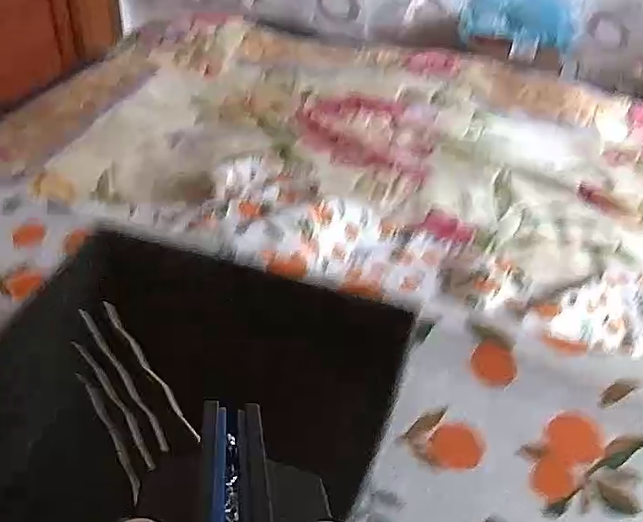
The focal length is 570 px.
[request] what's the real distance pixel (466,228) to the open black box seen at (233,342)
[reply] 0.607 m.
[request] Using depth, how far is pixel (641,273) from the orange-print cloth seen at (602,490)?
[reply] 0.631 m.
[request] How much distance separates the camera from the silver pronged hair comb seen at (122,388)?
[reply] 0.213 m.
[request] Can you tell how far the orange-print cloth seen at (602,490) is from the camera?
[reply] 0.193 m.
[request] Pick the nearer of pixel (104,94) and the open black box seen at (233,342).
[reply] The open black box seen at (233,342).
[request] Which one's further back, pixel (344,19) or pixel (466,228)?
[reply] Pixel (344,19).
